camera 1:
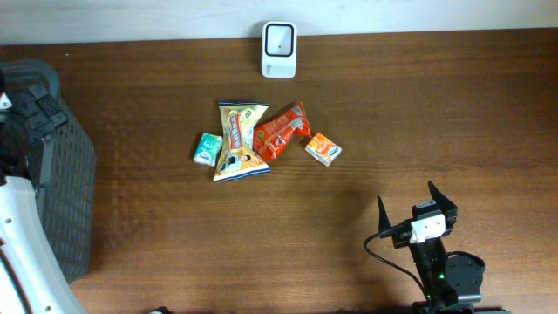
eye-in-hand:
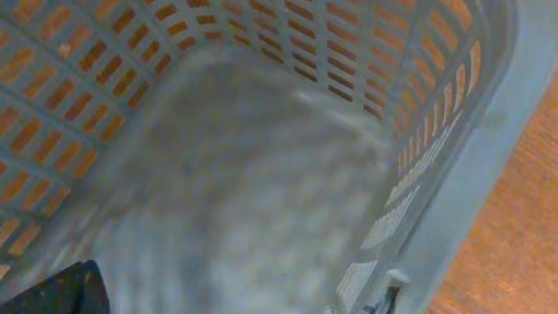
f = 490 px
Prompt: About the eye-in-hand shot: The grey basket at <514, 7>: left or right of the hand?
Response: right

